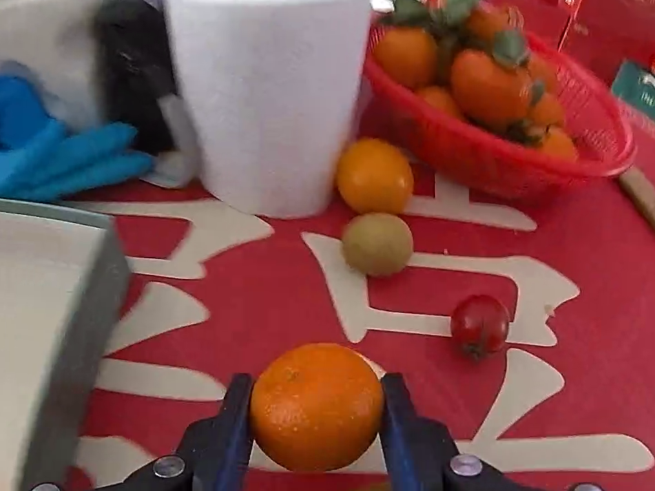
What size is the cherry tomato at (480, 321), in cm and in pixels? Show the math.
True size ≈ 2.4 cm
Edges: (480, 295), (480, 359)
Apparent size = 359 - 295 = 64 px
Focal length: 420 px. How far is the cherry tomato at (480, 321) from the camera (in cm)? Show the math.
Distance from the camera = focal length × true size / apparent size = 420 × 2.4 / 64 = 15.8 cm
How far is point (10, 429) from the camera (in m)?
0.126
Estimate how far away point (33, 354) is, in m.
0.143
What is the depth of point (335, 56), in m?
0.139
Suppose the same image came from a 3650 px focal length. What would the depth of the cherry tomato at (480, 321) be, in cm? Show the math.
Distance from the camera = focal length × true size / apparent size = 3650 × 2.4 / 64 = 136.9 cm
